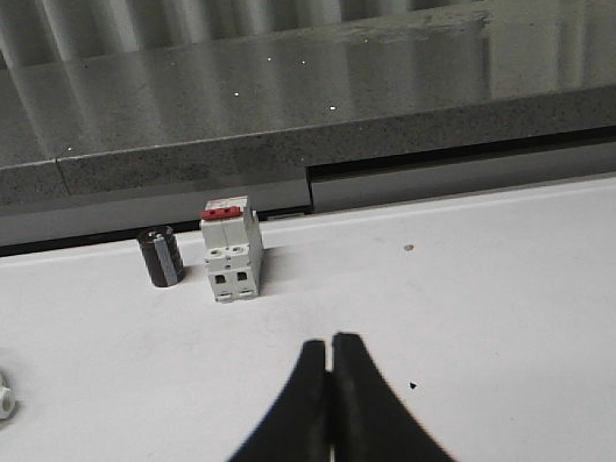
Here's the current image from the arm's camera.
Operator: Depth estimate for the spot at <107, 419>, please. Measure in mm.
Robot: 373 mm.
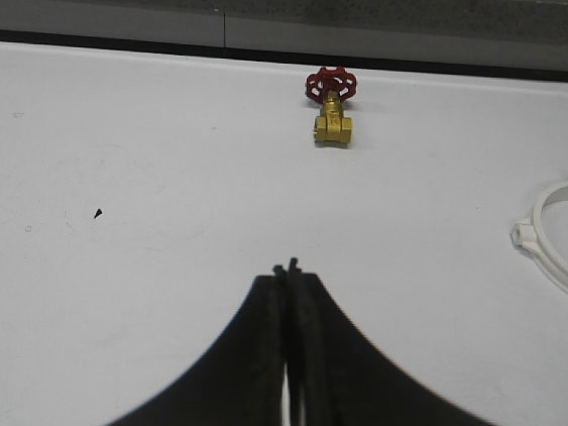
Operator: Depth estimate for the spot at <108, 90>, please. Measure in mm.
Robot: 497 mm.
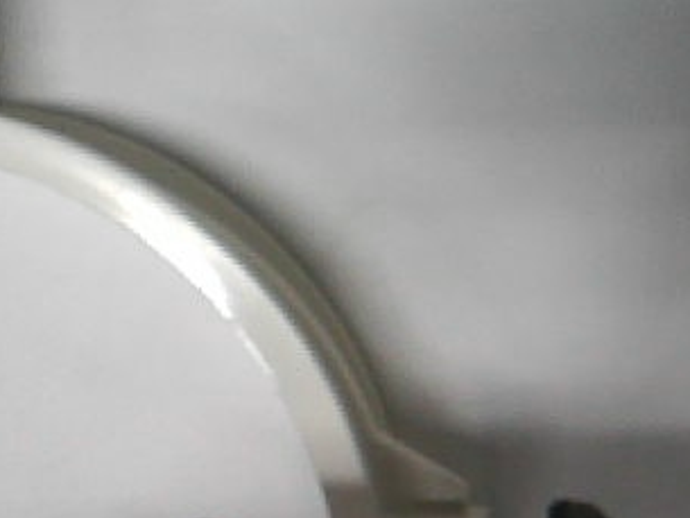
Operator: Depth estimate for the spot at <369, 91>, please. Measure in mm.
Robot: 136 mm.
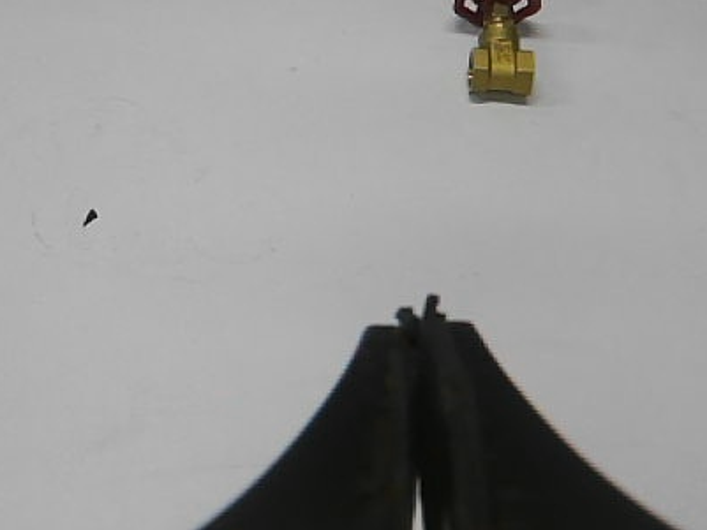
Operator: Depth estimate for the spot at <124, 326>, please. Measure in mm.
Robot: 376 mm.
